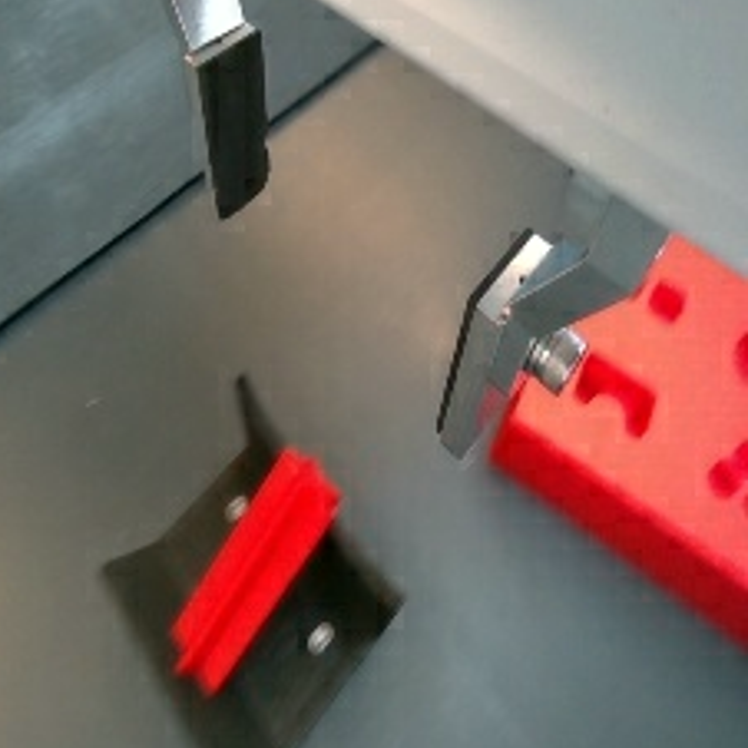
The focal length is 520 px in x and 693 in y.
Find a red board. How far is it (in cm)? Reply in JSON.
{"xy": [296, 508], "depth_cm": 24.5}
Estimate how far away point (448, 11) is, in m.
0.073
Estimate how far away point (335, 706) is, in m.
0.288
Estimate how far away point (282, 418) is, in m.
0.348
